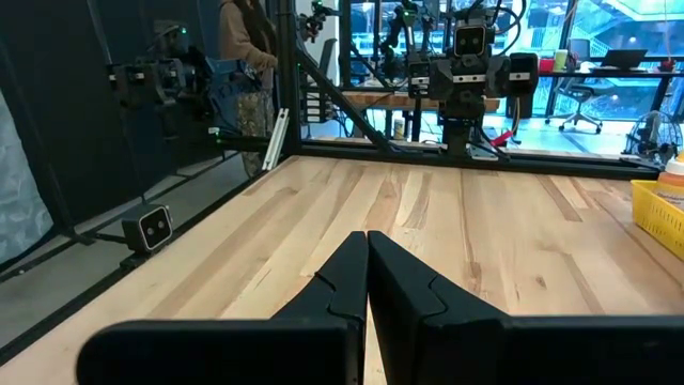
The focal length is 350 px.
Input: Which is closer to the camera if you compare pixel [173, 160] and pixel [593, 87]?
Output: pixel [173, 160]
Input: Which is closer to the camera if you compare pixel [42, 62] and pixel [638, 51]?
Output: pixel [42, 62]
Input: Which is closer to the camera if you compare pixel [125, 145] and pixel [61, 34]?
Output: pixel [61, 34]
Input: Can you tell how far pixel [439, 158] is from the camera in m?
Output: 0.72
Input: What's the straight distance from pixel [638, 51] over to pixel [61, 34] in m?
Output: 4.72
